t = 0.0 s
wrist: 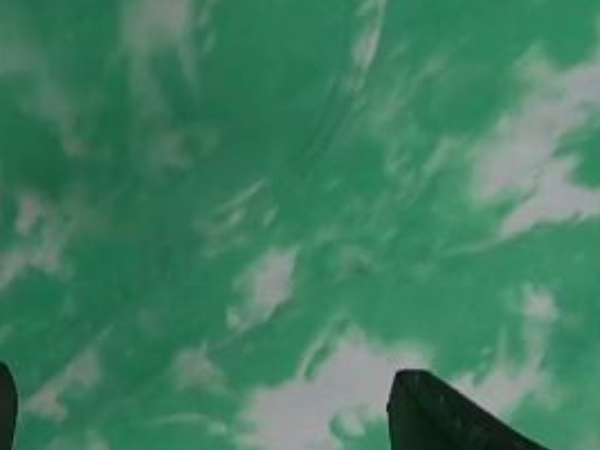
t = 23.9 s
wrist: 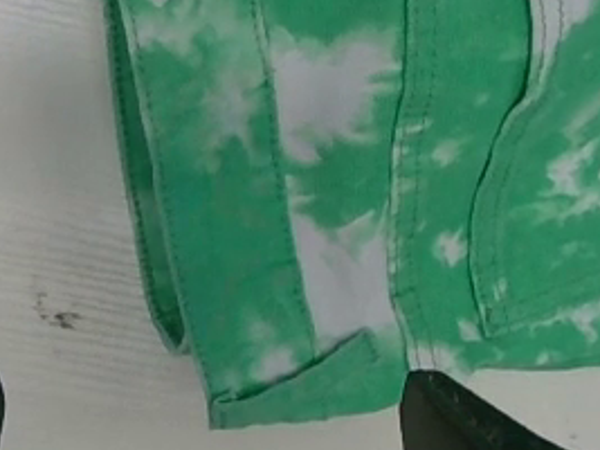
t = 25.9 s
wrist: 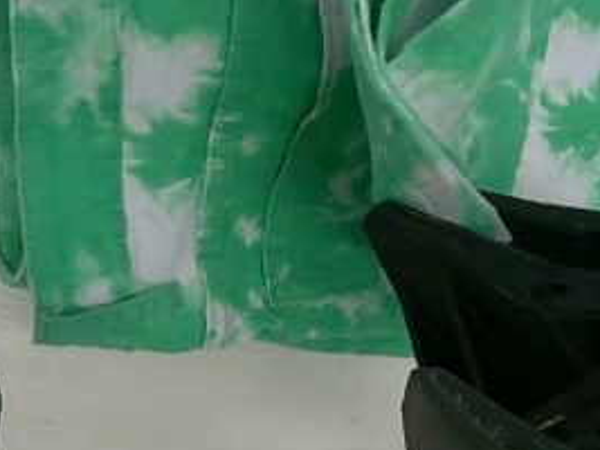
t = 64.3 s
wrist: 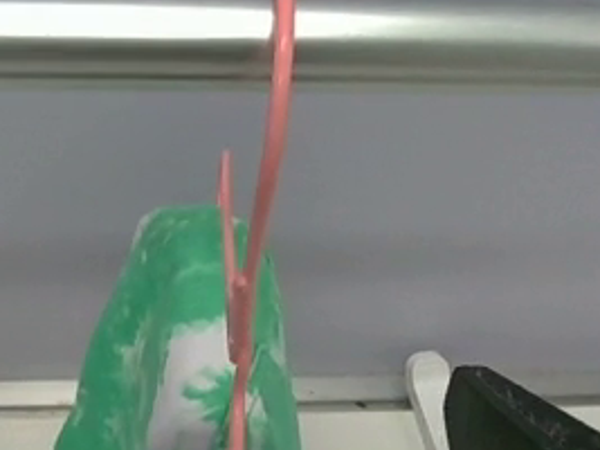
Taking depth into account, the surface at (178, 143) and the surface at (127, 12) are 288 millimetres apart.
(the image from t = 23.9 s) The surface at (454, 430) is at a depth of 116 millimetres.
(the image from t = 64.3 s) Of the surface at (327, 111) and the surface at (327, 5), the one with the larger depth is the surface at (327, 111).
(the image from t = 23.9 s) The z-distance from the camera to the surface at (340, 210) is 275 millimetres.
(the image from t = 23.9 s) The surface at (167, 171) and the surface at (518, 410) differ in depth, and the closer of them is the surface at (167, 171).
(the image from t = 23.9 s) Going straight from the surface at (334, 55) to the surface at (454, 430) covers 166 millimetres.
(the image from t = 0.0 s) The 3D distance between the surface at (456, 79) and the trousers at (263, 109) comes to 63 millimetres.
